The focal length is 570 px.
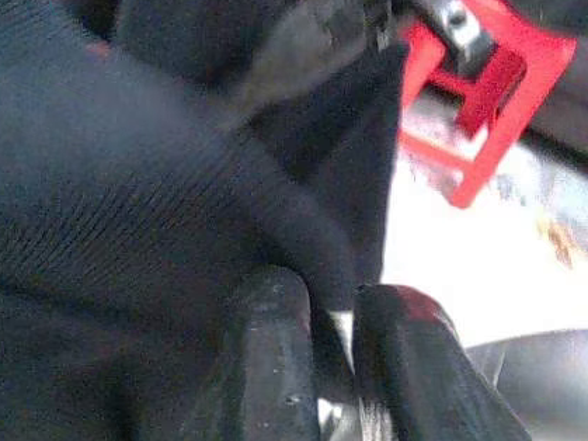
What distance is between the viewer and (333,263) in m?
0.10

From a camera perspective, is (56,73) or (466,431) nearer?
(466,431)

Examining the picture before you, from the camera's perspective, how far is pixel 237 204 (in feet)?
0.30

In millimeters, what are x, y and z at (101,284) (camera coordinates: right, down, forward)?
(-33, 11, 95)

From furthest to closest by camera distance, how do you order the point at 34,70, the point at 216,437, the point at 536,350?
the point at 536,350
the point at 34,70
the point at 216,437

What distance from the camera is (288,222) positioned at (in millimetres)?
95

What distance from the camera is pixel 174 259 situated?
0.10 meters

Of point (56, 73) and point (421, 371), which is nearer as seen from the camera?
point (421, 371)

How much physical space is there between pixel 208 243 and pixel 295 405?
0.04 metres

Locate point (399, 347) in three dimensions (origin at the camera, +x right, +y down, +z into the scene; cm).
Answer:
(1.3, 1.6, 6.9)

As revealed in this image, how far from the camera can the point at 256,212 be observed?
0.307ft

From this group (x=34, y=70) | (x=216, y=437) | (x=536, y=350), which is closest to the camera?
(x=216, y=437)

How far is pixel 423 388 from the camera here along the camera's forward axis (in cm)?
6.4

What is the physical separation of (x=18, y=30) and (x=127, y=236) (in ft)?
0.12

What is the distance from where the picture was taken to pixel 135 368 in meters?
0.12

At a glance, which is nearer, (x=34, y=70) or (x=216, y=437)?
(x=216, y=437)

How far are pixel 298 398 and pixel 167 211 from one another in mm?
40

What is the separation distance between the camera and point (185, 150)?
88mm

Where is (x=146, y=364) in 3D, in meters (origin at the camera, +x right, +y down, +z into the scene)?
(-0.030, 0.030, 0.114)

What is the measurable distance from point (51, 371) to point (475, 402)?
0.08 metres

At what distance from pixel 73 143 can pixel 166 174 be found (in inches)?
0.57

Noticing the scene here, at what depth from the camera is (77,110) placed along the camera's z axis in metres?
0.09
